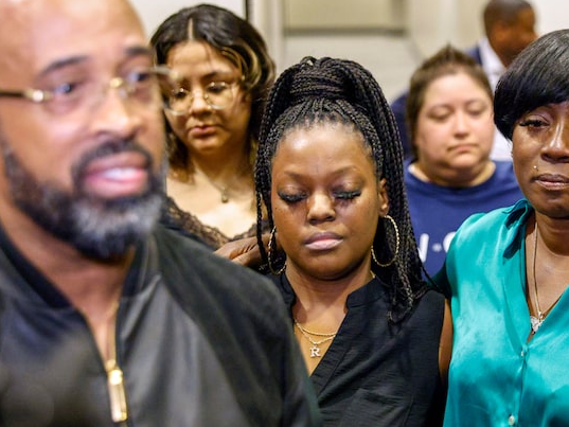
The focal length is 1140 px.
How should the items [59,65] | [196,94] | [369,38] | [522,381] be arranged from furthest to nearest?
[369,38] > [196,94] > [522,381] > [59,65]

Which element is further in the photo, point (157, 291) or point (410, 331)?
point (410, 331)

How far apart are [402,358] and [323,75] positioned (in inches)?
20.7

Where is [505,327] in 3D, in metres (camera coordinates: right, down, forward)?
(0.36, 0.19, 1.83)

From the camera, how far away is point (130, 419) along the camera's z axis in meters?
1.14

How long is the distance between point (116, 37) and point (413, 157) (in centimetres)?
203

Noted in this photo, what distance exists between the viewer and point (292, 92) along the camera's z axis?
2063mm

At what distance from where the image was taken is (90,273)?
1172 mm

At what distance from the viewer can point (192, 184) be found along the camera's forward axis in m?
2.64

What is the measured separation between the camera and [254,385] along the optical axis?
1243 mm

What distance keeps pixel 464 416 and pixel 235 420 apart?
0.72m

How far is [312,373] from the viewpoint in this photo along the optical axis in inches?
74.9

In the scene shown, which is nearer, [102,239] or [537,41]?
[102,239]

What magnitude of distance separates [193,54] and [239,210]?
36 cm

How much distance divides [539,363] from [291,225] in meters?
0.47

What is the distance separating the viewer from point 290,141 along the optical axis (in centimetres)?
195

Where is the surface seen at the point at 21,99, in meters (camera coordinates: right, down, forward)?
(-0.25, -0.11, 1.11)

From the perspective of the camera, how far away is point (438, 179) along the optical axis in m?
2.89

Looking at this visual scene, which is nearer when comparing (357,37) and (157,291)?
(157,291)

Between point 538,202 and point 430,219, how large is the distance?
934 mm

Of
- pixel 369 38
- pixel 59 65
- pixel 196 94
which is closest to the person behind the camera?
pixel 59 65

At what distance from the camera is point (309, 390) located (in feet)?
4.38

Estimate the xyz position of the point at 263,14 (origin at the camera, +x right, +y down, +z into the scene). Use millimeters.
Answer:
(-73, -694, 4001)
